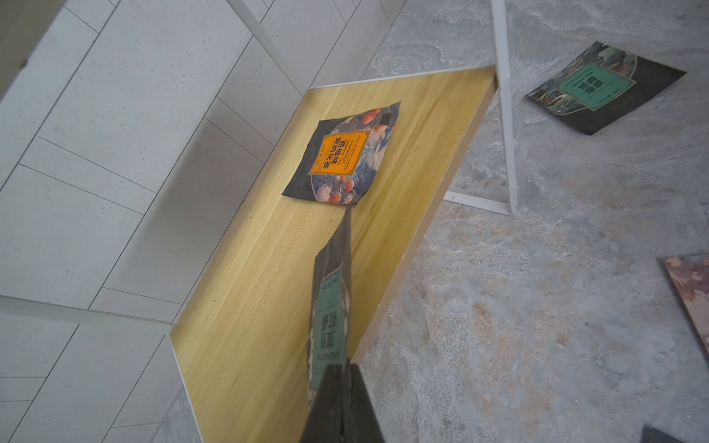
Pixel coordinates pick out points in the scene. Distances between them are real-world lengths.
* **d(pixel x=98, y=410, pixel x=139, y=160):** 47.4cm
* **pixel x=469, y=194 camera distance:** 29.3cm
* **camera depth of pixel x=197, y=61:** 37.3cm
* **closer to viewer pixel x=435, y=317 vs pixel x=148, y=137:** pixel x=435, y=317
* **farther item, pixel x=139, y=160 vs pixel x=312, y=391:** pixel x=139, y=160
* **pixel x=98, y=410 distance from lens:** 48.1cm
